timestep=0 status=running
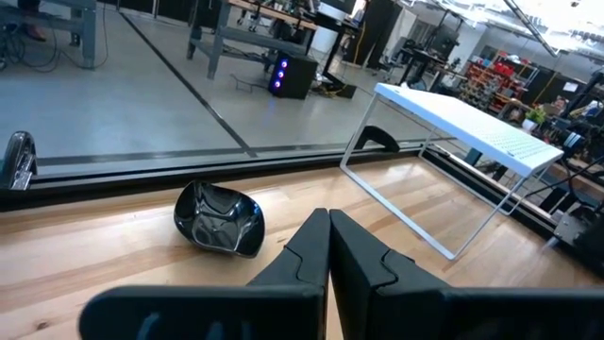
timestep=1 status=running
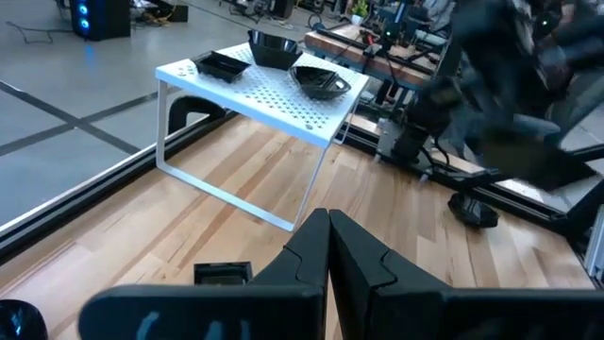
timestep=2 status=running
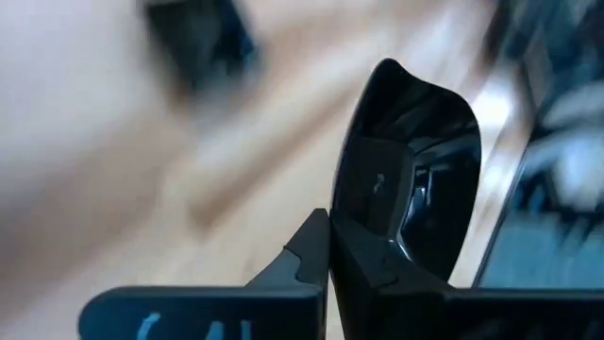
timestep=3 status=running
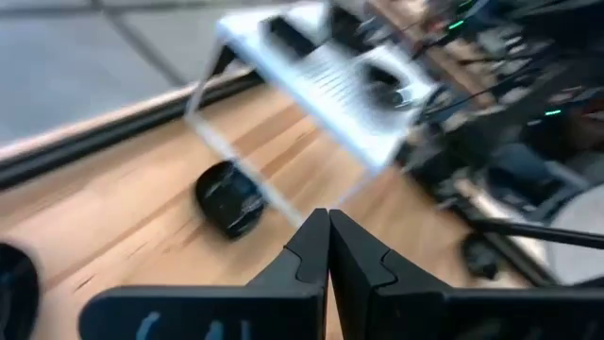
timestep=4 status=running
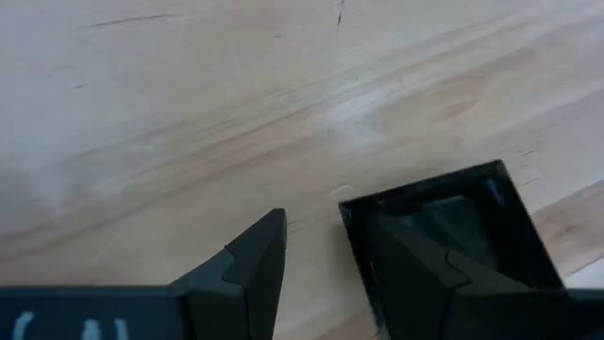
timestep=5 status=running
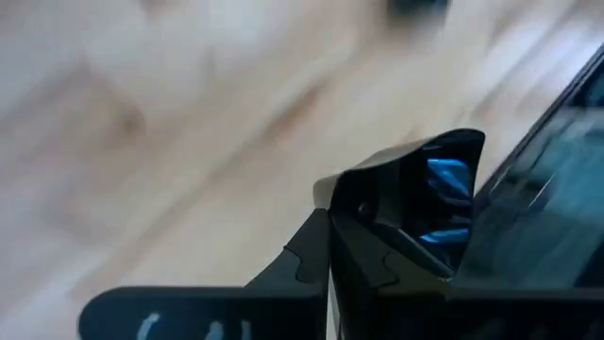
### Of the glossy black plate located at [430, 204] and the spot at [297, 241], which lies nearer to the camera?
Going with the spot at [297, 241].

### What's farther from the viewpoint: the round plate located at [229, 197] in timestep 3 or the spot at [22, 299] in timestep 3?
Looks like the round plate located at [229, 197] in timestep 3.

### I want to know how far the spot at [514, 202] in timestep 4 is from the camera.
It's about 0.11 m away.

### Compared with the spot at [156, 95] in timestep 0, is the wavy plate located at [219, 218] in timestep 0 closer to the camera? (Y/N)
Y

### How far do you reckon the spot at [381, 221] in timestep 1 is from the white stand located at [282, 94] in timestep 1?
About 0.26 m, straight-line.

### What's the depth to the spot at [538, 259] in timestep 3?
Depth: 0.68 m.

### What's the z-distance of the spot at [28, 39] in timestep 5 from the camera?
The depth is 0.15 m.

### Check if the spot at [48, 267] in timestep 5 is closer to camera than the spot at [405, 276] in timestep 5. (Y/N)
N

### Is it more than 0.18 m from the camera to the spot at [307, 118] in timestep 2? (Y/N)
Y

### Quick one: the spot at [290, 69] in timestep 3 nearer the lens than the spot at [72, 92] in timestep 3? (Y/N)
Y

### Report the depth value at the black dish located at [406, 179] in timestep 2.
That's 0.14 m.

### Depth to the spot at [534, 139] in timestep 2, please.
The spot at [534, 139] in timestep 2 sits about 0.62 m away.

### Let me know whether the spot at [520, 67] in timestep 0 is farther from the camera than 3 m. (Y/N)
Y

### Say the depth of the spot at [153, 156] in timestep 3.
0.36 m.

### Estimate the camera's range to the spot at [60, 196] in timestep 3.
Estimated at 0.29 m.

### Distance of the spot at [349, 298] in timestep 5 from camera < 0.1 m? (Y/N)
Y

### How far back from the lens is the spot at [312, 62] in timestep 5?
Its depth is about 0.23 m.

